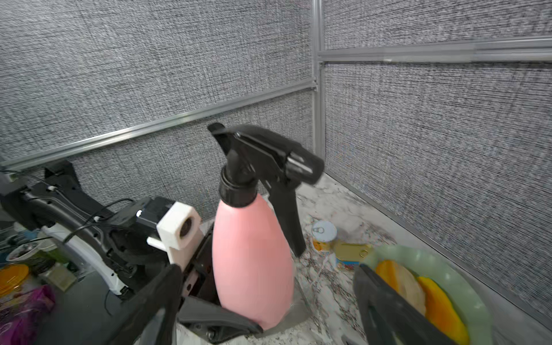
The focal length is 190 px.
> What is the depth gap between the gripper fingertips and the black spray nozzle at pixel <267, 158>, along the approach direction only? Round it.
Approximately 4 cm
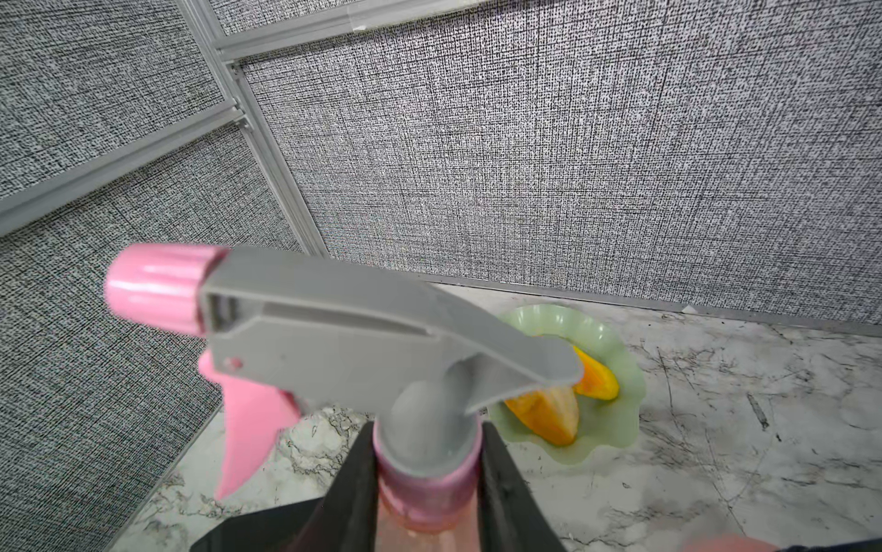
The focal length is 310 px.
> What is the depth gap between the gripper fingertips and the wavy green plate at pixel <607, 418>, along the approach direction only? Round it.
Approximately 22 cm
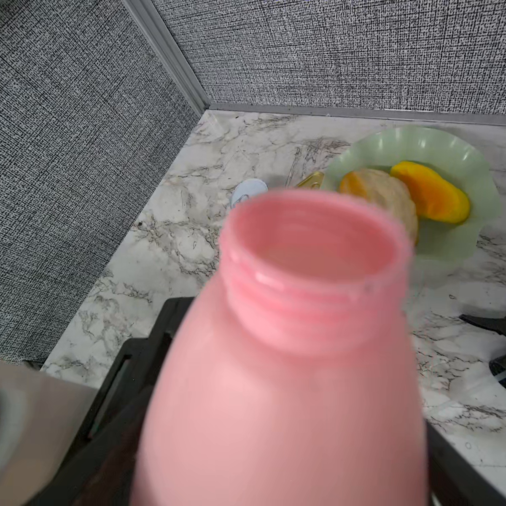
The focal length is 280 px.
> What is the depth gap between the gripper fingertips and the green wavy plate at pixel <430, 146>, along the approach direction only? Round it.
Approximately 37 cm
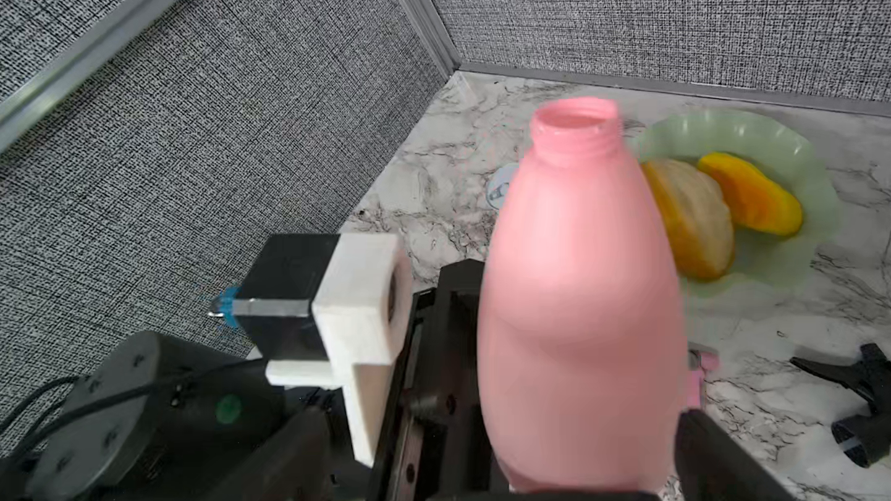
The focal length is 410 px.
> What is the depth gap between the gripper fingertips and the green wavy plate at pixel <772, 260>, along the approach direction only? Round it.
Approximately 28 cm
